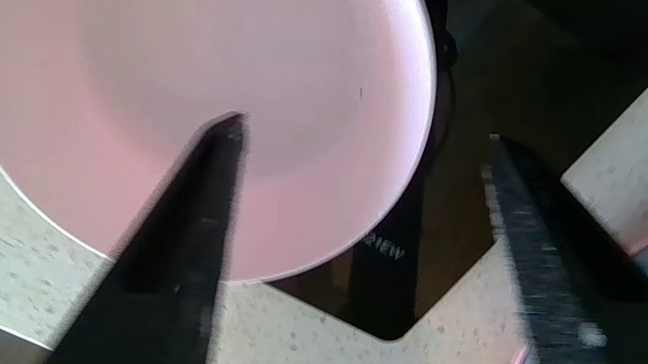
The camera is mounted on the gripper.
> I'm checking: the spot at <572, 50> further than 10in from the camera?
no
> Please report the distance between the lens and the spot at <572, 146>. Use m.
roughly 0.195m
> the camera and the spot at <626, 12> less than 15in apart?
yes
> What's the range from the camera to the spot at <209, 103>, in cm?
roughly 18.5cm
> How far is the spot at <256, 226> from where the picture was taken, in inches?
roughly 6.9in
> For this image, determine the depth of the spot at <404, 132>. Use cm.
roughly 14.6cm
